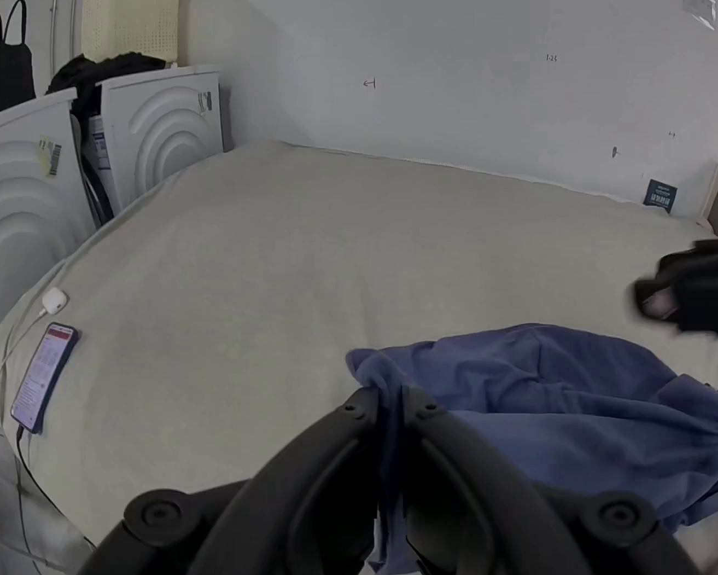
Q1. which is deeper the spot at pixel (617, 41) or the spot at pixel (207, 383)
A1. The spot at pixel (617, 41) is the farther one.

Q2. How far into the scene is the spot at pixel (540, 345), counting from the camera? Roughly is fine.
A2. Roughly 319 millimetres.

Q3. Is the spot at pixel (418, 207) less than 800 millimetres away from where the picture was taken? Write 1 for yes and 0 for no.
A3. 1

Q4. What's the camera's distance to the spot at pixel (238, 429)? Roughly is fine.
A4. I'd say 271 millimetres.

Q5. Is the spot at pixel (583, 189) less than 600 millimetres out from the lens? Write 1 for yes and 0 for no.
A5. 0

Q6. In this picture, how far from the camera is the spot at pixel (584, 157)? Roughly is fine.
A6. That's 896 millimetres.

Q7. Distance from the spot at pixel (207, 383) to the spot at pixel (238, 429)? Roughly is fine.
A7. Estimated: 68 millimetres.

